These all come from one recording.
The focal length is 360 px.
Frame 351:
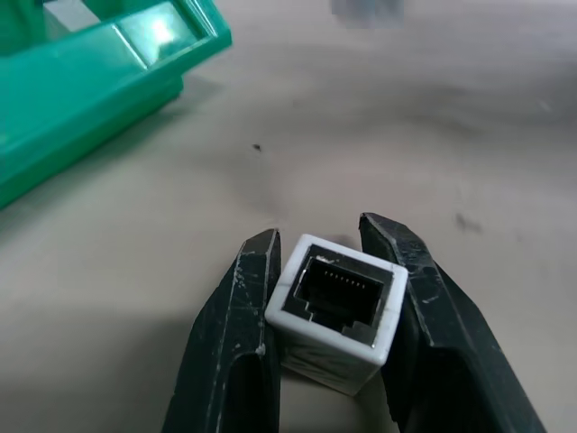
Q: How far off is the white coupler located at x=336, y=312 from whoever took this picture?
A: 7.1 centimeters
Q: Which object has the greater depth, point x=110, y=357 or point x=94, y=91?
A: point x=94, y=91
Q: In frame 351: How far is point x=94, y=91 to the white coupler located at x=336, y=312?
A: 10.4 centimeters
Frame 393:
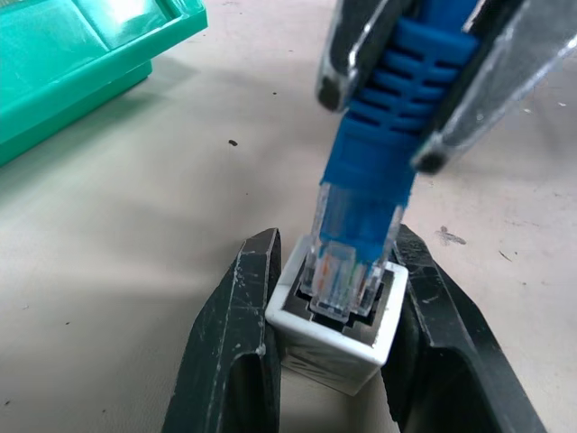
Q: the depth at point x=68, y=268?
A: 10.1 centimeters
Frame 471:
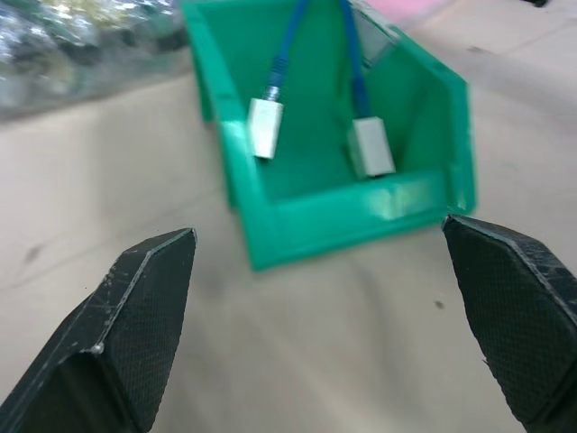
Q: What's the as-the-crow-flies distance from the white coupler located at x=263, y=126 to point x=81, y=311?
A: 13.9 centimeters
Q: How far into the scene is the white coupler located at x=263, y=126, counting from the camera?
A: 18.2 centimeters
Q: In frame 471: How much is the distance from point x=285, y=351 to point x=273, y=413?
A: 2.3 centimeters
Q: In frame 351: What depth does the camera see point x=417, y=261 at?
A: 7.4 centimeters
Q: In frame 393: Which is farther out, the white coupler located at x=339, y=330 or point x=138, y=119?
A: point x=138, y=119
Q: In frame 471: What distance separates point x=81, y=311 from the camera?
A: 6.1 centimeters
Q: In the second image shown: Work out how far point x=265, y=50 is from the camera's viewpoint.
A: 18.9 centimeters
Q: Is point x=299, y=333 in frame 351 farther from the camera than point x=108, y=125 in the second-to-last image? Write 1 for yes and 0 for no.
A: 0
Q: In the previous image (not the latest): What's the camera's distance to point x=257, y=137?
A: 14.1 centimeters
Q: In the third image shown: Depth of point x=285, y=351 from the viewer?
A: 13.9 centimeters
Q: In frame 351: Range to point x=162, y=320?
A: 8.9 centimeters
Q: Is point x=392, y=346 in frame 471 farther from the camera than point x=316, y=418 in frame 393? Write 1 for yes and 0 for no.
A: 1
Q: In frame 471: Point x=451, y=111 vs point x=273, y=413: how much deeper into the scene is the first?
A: 3.9 centimeters
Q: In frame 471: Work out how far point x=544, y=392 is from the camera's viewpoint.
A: 6.3 centimeters
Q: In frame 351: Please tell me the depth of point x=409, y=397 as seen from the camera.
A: 6.5 centimeters
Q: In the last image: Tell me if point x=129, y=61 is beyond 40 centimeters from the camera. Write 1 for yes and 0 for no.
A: 0
